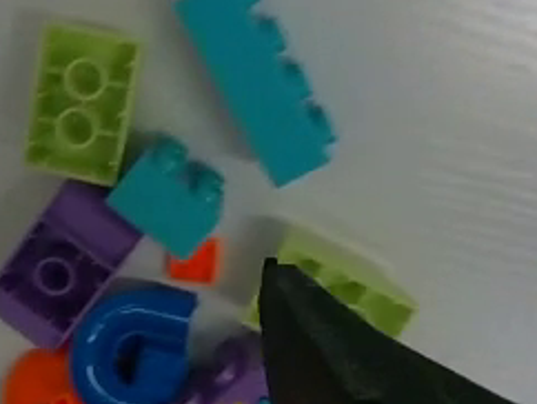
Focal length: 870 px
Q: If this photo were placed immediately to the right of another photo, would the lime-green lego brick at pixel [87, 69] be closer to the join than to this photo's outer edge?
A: yes
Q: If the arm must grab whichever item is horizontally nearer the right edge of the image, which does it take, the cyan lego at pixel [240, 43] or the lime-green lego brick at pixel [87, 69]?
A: the cyan lego
